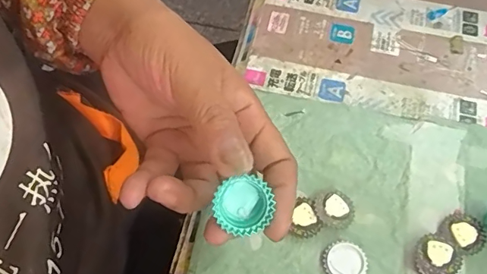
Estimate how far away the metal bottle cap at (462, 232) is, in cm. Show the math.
Edge pixels: (445, 216), (483, 247)
True span ≈ 3.2 cm
Apparent span = √((483 − 445)² + (247 − 216)²) = 49 px
Focal length ≈ 450 px
Depth = focal length × true span ÷ apparent span = 450 × 3.2 ÷ 49 = 29.4 cm
